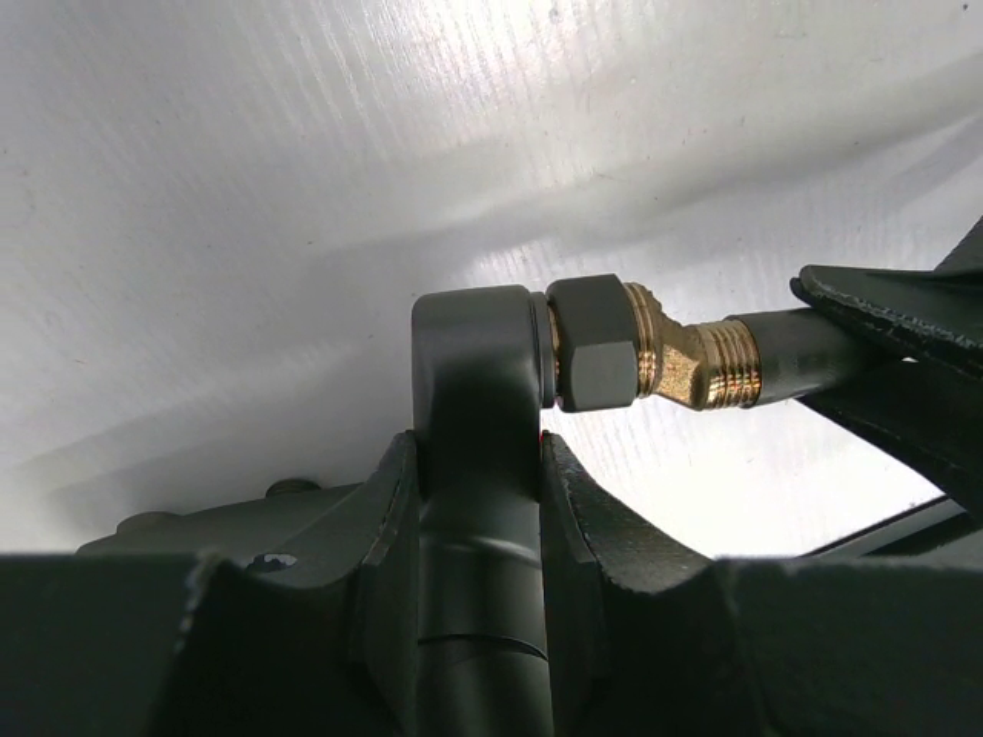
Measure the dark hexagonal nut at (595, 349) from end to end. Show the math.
True size ≈ 2.7 cm
Edge pixels: (588, 277), (602, 406)
Apparent size = √((602 - 588)² + (406 - 277)²) = 130 px
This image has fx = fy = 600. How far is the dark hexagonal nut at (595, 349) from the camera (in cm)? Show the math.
Depth = focal length · true size / apparent size = 600 · 2.7 / 130 = 12.5 cm
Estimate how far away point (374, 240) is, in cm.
15.7
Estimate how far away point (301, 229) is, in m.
0.15
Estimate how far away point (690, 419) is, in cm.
21.6
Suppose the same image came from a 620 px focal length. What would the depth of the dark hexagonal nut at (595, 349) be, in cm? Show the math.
Depth = focal length · true size / apparent size = 620 · 2.7 / 130 = 12.9 cm
